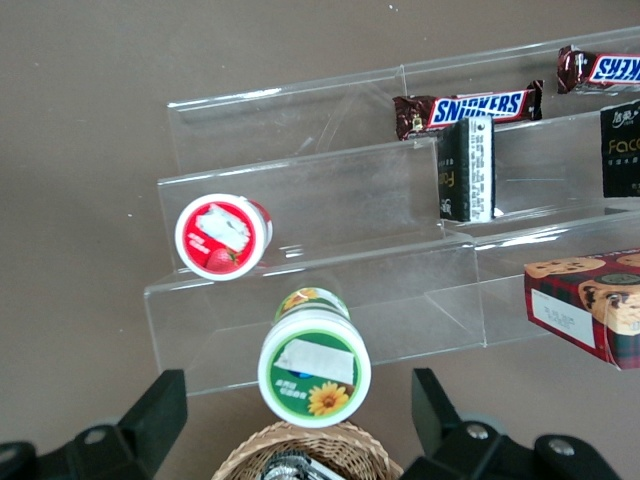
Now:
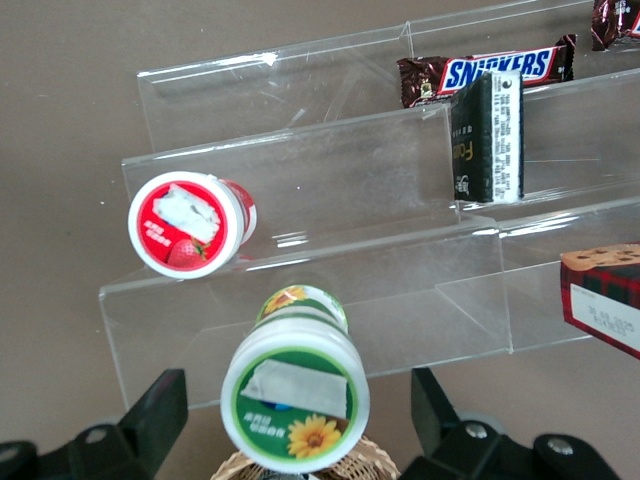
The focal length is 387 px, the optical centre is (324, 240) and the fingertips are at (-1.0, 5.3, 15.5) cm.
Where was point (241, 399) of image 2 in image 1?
[274, 369]
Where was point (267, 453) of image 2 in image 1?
[292, 411]
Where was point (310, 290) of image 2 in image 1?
[320, 291]
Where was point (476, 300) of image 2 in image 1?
[456, 302]
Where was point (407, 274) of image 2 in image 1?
[399, 279]
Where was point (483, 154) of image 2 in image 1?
[462, 182]
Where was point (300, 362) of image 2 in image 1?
[319, 341]
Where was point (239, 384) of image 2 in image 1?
[273, 357]
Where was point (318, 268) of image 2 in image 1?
[325, 274]
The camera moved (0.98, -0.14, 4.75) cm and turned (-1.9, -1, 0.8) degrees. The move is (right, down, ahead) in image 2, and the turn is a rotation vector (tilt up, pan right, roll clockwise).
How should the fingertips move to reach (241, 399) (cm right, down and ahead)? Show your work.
Match in image 1: (274, 369)
Lens distortion: small
With the camera's turn undone = (274, 369) rotated by (1.9, 1, -0.8) degrees = (283, 355)
Disparity in y = 355 - 399 = -44 px
Pixels from centre = 355 - 240 = 115 px
Depth = (focal length × move down - pixels from centre × move ahead) / disparity = (387 × (-0.14) - 115 × 4.75) / (-44) = (-54.18 - 546.25) / (-44) = -600.43 / (-44) = 13.6 cm
Right of the camera = (x - centre x) × depth / focal length = (241 - 324) × 13.6 / 387 = -2.9 cm
Down from the camera = (y - centre y) × depth / focal length = (399 - 240) × 13.6 / 387 = 5.6 cm
From the fingertips = (right, down, depth) - fingertips = (-2.9, 5.6, 13.6) - (-1.0, 5.3, 15.5) = (-1.9, 0.3, -1.9) cm
Would closing now pinch that exact spot? yes
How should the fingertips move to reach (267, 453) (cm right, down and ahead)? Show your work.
Match in image 1: (292, 411)
Lens distortion: small
With the camera's turn undone = (292, 411) rotated by (1.9, 1, -0.8) degrees = (301, 396)
Disparity in y = 396 - 453 = -57 px
Pixels from centre = 396 - 240 = 156 px
Depth = (focal length × move down - pixels from centre × move ahead) / disparity = (387 × (-0.14) - 156 × 4.75) / (-57) = (-54.18 - 741) / (-57) = -795.18 / (-57) = 14.0 cm
Right of the camera = (x - centre x) × depth / focal length = (267 - 324) × 14.0 / 387 = -2.1 cm
Down from the camera = (y - centre y) × depth / focal length = (453 - 240) × 14.0 / 387 = 7.7 cm
From the fingertips = (right, down, depth) - fingertips = (-2.1, 7.7, 14.0) - (-1.0, 5.3, 15.5) = (-1.1, 2.4, -1.5) cm
Would closing now pinch that exact spot? no
